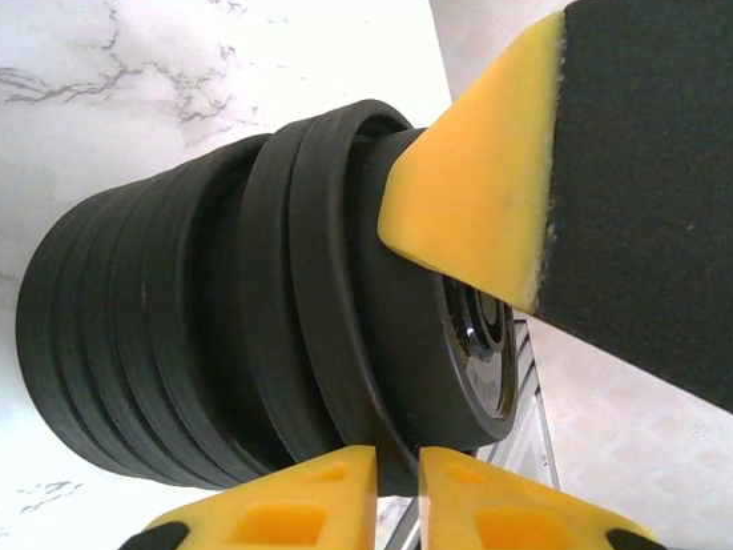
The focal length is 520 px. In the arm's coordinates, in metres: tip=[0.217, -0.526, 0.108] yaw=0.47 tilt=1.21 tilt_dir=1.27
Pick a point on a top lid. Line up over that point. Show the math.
Top lid: pixel (464, 393)
Spot straight below the gripper: (282, 465)
Gap right in the picture ≈ -0.002 m
Gap up in the picture ≈ 0.014 m
Picture right, in the arm's axes = (cos(yaw), sin(yaw)) = (cos(0.47), sin(0.47)) = (0.892, 0.453)
Picture up, in the arm's axes = (-sin(yaw), cos(yaw)) = (-0.453, 0.892)
Move = gap right * picture right + gap up * picture up = -0.002 * (0.892, 0.453) + 0.014 * (-0.453, 0.892) = (-0.008, 0.012) m
Goal = tip + move = (0.217, -0.526) + (-0.008, 0.012) = (0.209, -0.514) m
Length of the move = sqrt((-0.008)^2 + 0.012^2) = 0.014 m
Lined up before moving (within 0.02 m)? 0.014 < 0.02, so yes
